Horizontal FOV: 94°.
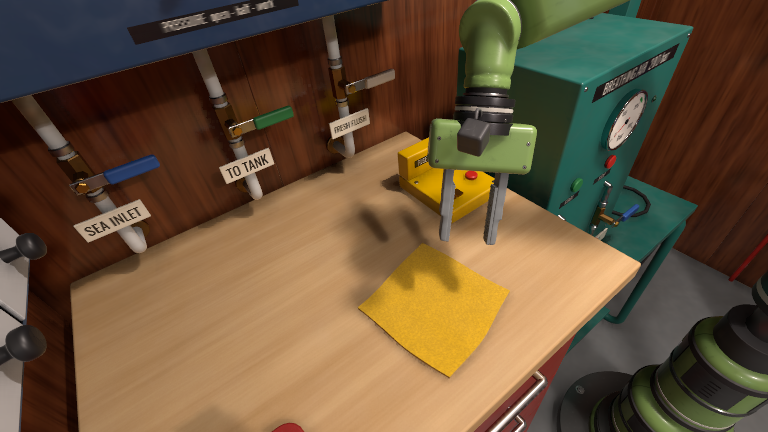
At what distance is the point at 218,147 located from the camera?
0.606 m

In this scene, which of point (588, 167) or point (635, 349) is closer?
point (588, 167)

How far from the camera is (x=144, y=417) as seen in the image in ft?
1.341

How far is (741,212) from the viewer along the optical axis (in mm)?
1357

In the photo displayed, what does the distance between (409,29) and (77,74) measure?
56.7cm

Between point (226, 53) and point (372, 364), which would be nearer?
point (372, 364)

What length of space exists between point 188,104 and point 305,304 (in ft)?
1.143

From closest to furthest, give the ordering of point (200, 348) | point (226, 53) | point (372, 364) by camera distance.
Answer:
point (372, 364) < point (200, 348) < point (226, 53)

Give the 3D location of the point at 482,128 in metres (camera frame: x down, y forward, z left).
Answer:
(-0.078, 0.324, -0.088)

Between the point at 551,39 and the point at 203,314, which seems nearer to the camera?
the point at 203,314

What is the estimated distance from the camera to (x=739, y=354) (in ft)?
2.145

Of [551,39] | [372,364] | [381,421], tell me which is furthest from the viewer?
[551,39]

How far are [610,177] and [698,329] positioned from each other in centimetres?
35.0

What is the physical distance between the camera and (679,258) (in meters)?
1.580

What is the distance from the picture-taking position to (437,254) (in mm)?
545

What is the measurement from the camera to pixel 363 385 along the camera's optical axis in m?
0.414

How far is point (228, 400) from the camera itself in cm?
41.5

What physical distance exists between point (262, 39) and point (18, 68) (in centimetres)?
33.6

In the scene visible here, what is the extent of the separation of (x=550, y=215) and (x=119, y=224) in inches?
25.26

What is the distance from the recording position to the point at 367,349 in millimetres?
446

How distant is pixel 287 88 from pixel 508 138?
1.341 feet

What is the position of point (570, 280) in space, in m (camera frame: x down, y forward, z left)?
(0.088, 0.496, -0.255)

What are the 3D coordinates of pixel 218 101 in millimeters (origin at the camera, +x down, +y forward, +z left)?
(-157, 498, 227)
